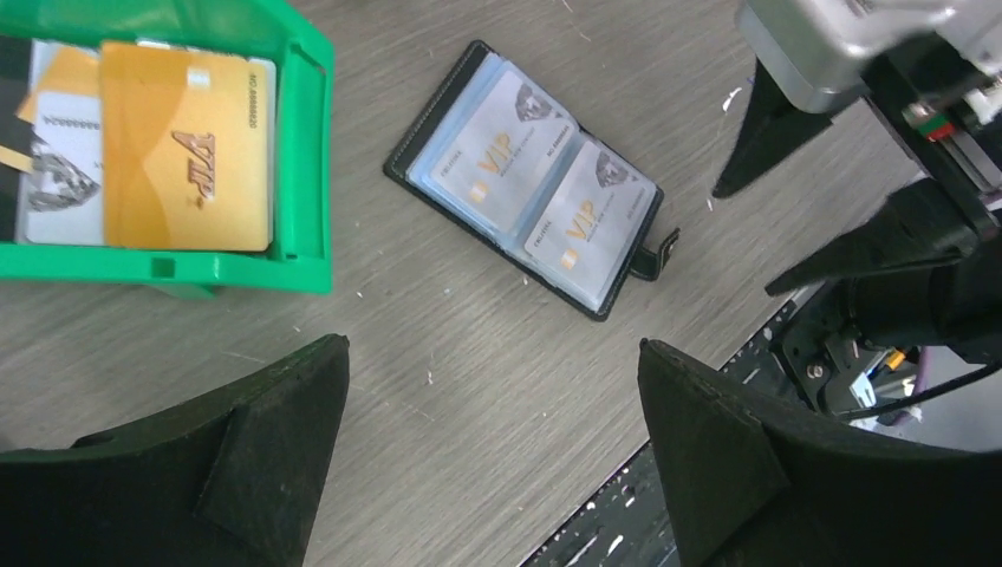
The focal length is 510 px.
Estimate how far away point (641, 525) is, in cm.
31.2
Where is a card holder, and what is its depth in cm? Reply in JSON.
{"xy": [642, 262], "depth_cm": 33.0}
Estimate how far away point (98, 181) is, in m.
0.202
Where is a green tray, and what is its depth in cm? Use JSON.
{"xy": [255, 28], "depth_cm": 21.4}
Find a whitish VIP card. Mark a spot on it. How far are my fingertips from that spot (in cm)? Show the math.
Where the fingertips would meet: at (492, 348), depth ≈ 14.9 cm
Whitish VIP card: at (495, 164), depth ≈ 29.0 cm
Forward = object depth - fingertip depth = 29.0 - 14.9 = 14.1 cm
Right of the fingertips ≈ 0.0 cm
Down from the fingertips ≈ -8.7 cm
Distance = sqrt(forward^2 + right^2 + down^2) = sqrt(14.1^2 + 0.0^2 + (-8.7)^2) = 16.6 cm
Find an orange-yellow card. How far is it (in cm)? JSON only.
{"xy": [186, 103], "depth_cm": 21.4}
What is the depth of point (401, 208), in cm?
27.7
